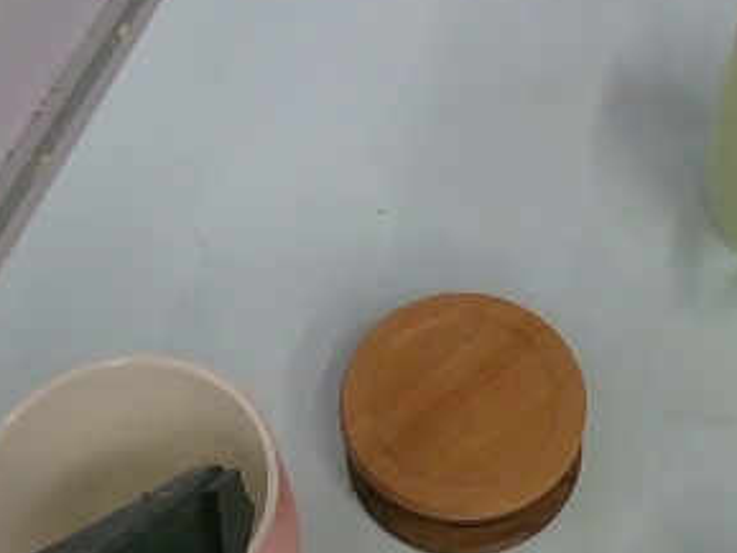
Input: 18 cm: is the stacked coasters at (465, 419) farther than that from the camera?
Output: Yes.
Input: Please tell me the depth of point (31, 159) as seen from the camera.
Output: 51.9 cm.
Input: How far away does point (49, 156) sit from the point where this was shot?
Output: 49.1 cm.
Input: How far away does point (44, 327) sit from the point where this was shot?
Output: 42.7 cm.
